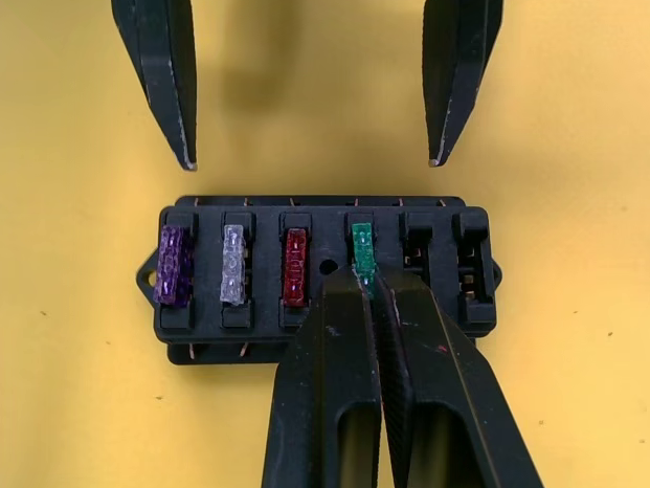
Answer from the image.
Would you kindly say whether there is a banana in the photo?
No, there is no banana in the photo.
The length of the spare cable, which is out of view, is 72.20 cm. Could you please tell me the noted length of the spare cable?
72.20 cm
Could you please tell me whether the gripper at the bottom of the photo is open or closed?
Closed, or nearly so
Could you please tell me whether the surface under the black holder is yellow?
Yes, it is.
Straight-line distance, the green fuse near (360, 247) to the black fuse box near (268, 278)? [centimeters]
The estimated distance from the black fuse box near (268, 278) to the green fuse near (360, 247) is 2.6 cm.
